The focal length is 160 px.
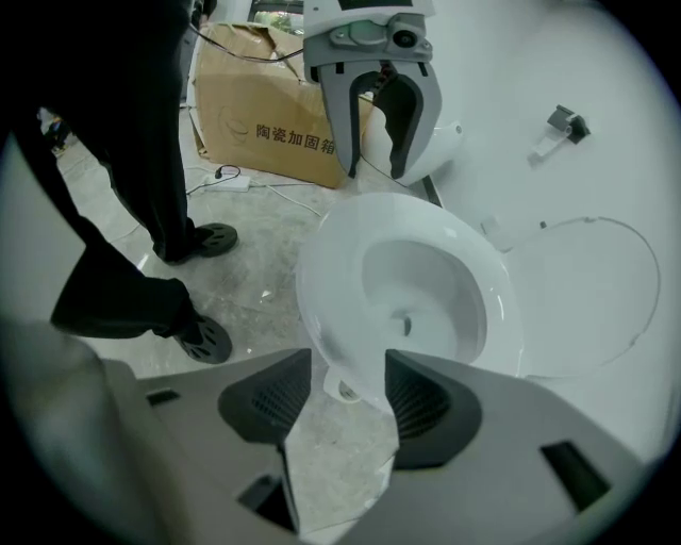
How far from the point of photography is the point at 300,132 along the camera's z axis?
555mm

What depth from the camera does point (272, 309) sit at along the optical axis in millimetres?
532

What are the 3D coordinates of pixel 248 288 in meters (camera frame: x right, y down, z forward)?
(-0.347, 0.069, 0.526)

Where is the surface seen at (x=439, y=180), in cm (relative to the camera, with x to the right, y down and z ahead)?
(85.1, -79.8, 119.2)

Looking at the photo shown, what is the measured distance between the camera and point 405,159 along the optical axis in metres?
0.127

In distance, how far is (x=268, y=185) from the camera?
71.0 cm

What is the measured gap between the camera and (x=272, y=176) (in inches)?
29.23

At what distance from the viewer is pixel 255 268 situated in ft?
1.835

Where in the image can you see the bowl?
[410, 286]

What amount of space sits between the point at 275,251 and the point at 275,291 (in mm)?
161

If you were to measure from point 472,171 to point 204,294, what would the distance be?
1.670 metres

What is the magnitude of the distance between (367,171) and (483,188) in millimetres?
808

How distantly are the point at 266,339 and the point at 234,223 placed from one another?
489mm

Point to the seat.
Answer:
(596, 298)

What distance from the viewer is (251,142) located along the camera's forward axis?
0.573 m

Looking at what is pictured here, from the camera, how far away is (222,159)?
24.87 inches

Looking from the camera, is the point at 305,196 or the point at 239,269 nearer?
the point at 239,269

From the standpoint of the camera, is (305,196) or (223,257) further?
(305,196)
